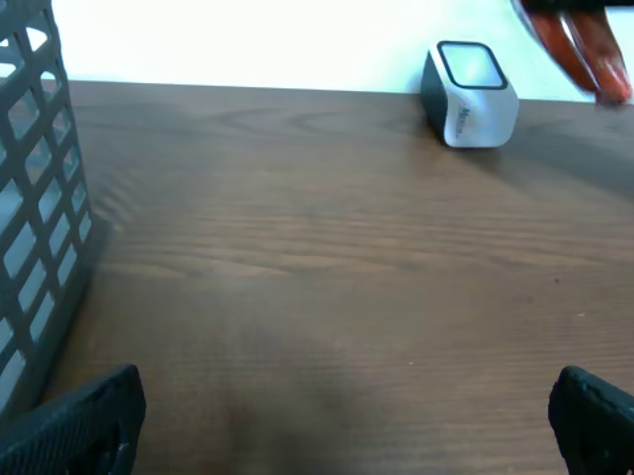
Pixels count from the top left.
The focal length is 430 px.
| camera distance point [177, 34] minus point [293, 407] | 12 inches |
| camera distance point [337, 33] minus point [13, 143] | 15 inches |
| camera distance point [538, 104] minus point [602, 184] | 6 inches |
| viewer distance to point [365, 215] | 15 inches |
